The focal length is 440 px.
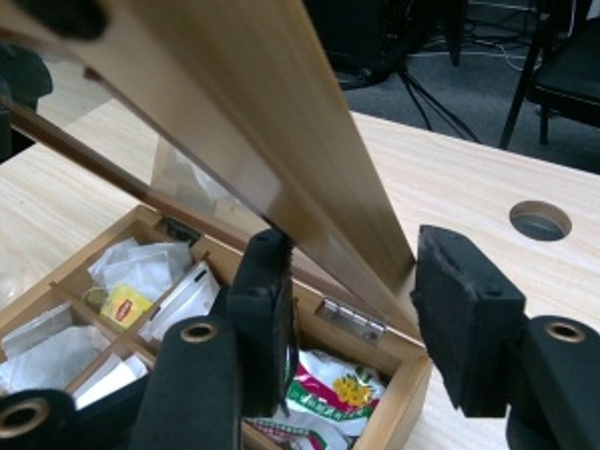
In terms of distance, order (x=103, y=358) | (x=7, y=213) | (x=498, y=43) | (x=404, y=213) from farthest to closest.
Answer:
(x=498, y=43) > (x=7, y=213) > (x=404, y=213) > (x=103, y=358)

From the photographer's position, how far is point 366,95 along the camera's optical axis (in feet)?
5.756

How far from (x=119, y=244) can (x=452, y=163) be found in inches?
12.40

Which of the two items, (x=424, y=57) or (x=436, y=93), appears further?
(x=424, y=57)

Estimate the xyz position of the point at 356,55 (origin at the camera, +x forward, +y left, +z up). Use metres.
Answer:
(1.747, -0.227, 0.680)

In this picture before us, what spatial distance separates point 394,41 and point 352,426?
1866mm

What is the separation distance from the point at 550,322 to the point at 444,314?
1.9 centimetres

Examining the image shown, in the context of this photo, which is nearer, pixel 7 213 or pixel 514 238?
pixel 514 238

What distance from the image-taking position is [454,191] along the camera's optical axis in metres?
0.404

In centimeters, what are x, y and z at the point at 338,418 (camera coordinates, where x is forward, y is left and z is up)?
(21.2, -1.9, -9.5)

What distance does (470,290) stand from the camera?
0.073m

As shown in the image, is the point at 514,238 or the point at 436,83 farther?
the point at 436,83

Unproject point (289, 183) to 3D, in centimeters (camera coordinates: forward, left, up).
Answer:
(6.1, 0.1, 0.6)

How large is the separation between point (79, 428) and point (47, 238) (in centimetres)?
41.5

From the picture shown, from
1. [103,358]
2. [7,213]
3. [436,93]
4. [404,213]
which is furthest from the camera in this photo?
[436,93]

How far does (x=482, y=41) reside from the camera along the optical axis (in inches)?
76.16

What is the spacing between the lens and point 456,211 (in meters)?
0.386

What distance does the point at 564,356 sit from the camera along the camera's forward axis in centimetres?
6.0

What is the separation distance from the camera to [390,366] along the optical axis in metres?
0.224

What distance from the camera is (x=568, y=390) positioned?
0.179 feet

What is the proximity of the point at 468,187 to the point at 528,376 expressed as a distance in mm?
367

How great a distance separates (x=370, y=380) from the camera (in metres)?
0.224

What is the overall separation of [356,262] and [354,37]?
5.846ft
